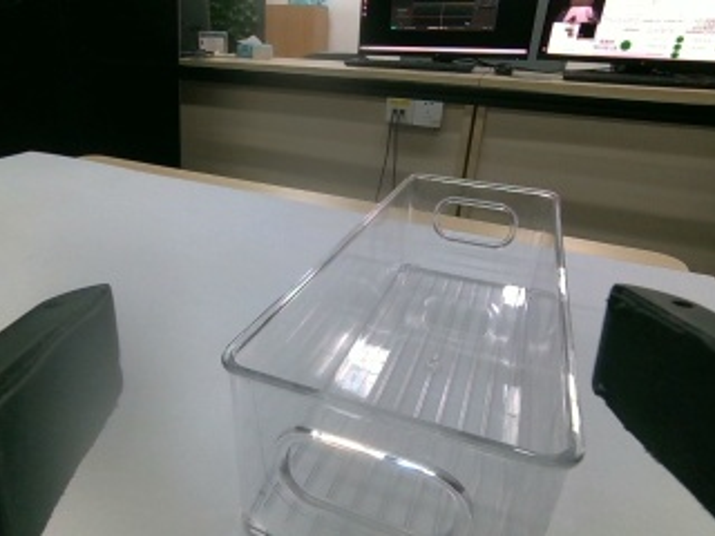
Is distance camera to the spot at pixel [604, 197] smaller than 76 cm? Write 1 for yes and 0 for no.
0
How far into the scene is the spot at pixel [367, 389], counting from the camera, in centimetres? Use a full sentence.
Seen from the camera, the spot at pixel [367, 389] lies at a depth of 25.0 cm.
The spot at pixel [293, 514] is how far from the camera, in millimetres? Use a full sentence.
The camera is separated from the spot at pixel [293, 514] by 164 mm.
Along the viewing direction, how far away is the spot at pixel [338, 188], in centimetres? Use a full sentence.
In this image, the depth of the spot at pixel [338, 188] is roughly 168.9 cm.
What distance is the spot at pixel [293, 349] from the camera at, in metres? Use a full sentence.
The spot at pixel [293, 349] appears at a camera distance of 0.195 m.
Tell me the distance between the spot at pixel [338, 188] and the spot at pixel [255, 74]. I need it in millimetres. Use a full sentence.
The Euclidean distance from the spot at pixel [338, 188] to the spot at pixel [255, 74] measures 526 mm.
